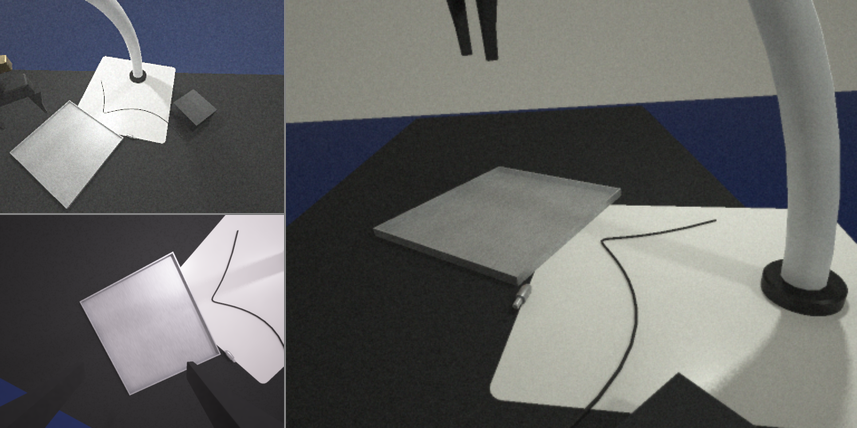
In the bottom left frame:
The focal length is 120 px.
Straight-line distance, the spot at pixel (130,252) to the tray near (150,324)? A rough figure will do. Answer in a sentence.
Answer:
The distance separating the spot at pixel (130,252) and the tray near (150,324) is roughly 216 mm.
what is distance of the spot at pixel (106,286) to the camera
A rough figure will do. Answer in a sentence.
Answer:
From where the picture was taken, the spot at pixel (106,286) is about 366 mm away.
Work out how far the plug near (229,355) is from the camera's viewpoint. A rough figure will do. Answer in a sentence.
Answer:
The z-distance from the camera to the plug near (229,355) is 357 mm.
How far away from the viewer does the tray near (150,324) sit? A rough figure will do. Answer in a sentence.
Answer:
The tray near (150,324) appears at a camera distance of 369 mm.
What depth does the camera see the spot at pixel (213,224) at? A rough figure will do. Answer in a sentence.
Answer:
Relative to the camera, the spot at pixel (213,224) sits at a depth of 339 mm.
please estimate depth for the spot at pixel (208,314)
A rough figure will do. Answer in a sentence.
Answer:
From where the picture was taken, the spot at pixel (208,314) is about 362 mm away.
